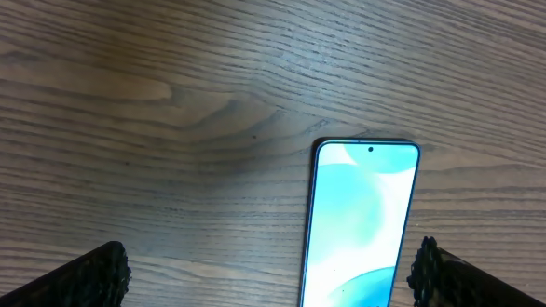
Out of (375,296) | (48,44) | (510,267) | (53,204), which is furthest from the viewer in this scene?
(510,267)

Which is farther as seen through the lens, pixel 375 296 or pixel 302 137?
pixel 375 296

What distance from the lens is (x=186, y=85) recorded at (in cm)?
18.4

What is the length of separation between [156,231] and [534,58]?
290mm

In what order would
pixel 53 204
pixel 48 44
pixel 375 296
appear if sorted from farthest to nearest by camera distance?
pixel 375 296, pixel 53 204, pixel 48 44

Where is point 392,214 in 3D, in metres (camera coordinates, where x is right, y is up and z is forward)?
(0.087, -0.045, 0.220)

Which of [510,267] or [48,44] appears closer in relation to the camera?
[48,44]

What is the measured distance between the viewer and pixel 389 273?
0.774ft

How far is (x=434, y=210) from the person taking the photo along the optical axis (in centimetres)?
23.5

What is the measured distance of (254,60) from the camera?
0.185m

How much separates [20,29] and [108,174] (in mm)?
92

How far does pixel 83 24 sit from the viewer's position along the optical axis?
168mm

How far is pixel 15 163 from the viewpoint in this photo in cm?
18.5

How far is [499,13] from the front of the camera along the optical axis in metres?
0.196

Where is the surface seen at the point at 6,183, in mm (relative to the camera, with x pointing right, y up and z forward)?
(-165, -19, 188)

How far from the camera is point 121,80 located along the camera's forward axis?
0.179 m

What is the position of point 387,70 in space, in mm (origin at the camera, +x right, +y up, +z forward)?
(75, 55, 197)

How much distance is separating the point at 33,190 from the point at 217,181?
115 millimetres

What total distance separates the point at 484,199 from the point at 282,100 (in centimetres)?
18.3

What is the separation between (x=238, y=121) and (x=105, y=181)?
0.310ft

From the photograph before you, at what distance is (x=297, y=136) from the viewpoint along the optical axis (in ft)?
0.666

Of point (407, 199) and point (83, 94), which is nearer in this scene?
point (83, 94)

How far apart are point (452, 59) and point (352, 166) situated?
99 millimetres
